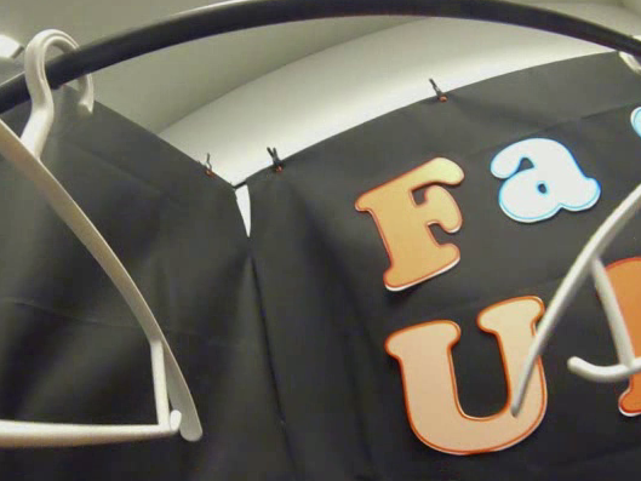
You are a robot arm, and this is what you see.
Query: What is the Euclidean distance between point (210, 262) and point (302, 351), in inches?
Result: About 12.7 inches.
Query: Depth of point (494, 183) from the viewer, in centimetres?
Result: About 78.7 centimetres.
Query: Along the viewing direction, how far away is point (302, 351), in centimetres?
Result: About 84.4 centimetres.
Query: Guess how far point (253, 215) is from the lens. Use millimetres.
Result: About 1122 millimetres.
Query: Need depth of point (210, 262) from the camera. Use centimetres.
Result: About 89.1 centimetres.
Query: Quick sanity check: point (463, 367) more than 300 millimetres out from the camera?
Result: Yes.
